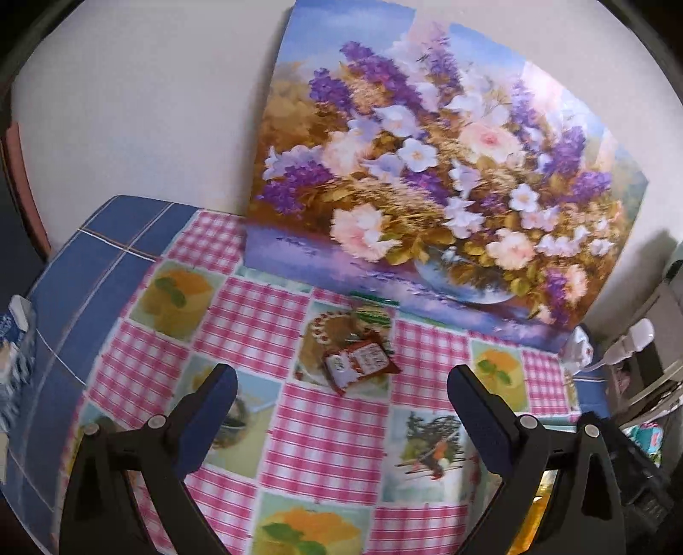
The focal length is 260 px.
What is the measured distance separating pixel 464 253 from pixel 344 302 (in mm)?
179

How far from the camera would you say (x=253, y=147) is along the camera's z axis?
36.1cm

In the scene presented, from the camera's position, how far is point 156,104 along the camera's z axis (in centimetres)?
30.3

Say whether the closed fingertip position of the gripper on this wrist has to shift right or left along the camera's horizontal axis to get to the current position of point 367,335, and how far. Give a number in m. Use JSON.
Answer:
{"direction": "right", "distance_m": 0.033}

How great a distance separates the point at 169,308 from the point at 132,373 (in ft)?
0.35

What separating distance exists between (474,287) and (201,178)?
1.636 feet

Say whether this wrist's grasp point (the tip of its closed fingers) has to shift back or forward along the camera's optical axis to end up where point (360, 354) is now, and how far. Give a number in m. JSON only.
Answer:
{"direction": "forward", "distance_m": 0.165}

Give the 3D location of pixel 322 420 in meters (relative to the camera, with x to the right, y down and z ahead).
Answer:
(-0.020, 0.140, 0.263)

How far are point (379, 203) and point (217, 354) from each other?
266 millimetres

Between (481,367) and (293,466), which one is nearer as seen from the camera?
(293,466)

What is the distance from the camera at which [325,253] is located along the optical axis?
344 millimetres

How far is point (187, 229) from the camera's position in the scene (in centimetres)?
40.1

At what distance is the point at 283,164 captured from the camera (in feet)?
0.93

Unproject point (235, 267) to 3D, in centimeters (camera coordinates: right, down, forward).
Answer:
(-15.9, -3.9, 37.2)

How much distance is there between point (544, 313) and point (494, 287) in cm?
12.7

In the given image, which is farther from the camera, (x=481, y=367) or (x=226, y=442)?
(x=481, y=367)

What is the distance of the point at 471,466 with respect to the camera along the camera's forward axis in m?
0.25

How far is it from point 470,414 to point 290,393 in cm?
22.8

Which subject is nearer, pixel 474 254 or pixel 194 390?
pixel 194 390

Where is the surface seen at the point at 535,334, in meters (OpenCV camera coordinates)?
(0.345, 0.073, 0.366)

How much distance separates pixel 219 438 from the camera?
226mm

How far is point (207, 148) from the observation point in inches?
14.37

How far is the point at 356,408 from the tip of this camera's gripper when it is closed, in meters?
0.18

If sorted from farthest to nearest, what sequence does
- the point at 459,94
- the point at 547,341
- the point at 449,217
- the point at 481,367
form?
the point at 547,341 → the point at 481,367 → the point at 449,217 → the point at 459,94

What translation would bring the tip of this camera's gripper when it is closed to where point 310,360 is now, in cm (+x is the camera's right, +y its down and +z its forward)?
(-3.6, 4.7, 17.5)

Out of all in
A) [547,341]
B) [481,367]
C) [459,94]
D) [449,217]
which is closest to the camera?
[459,94]

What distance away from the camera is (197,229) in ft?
1.32
